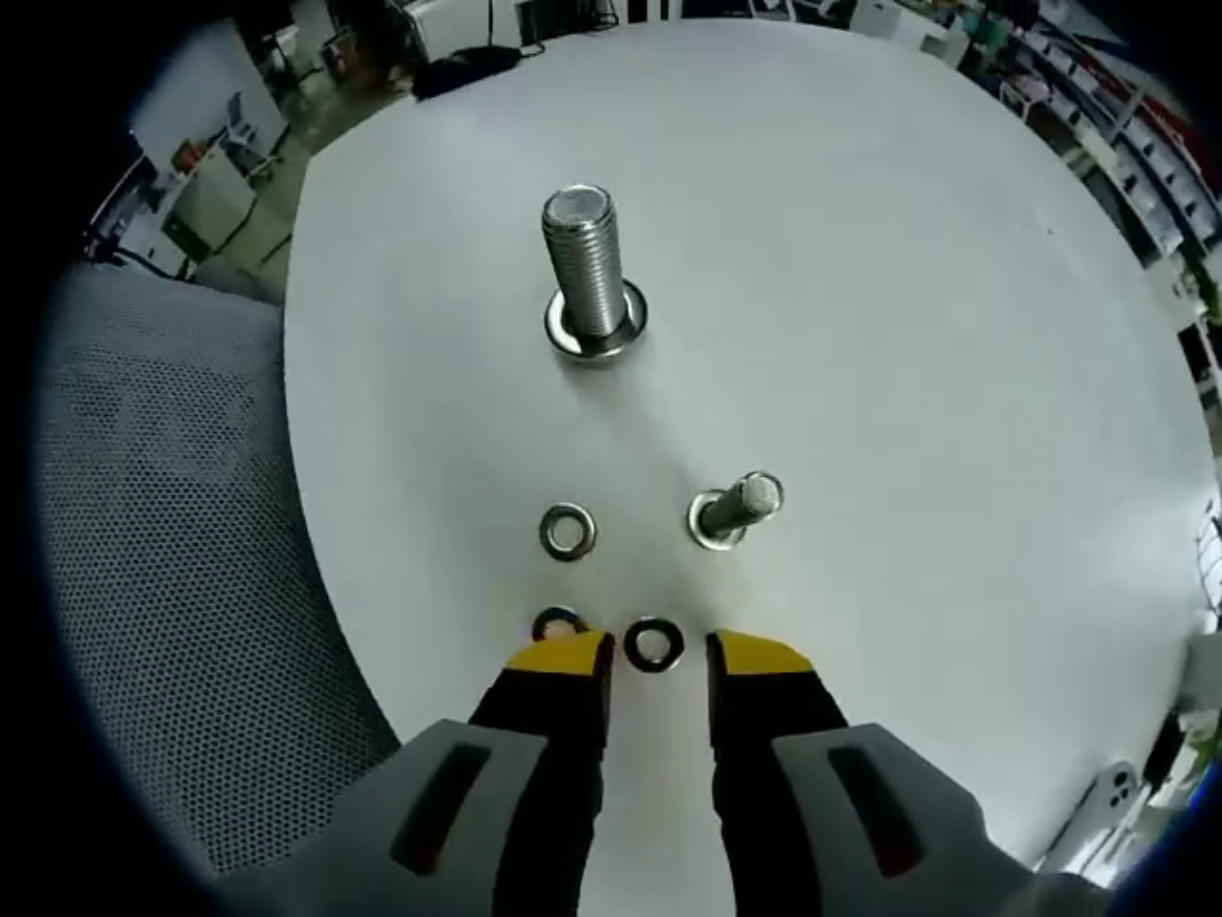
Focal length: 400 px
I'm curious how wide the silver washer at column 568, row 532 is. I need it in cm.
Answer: ~2.0 centimeters.
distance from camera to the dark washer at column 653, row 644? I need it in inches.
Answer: ~4.9 inches.
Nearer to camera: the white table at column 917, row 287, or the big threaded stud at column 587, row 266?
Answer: The big threaded stud.
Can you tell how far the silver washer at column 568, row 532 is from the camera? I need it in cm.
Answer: ~13.4 centimeters.
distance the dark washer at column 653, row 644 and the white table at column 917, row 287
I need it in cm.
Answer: ~20.8 centimeters.
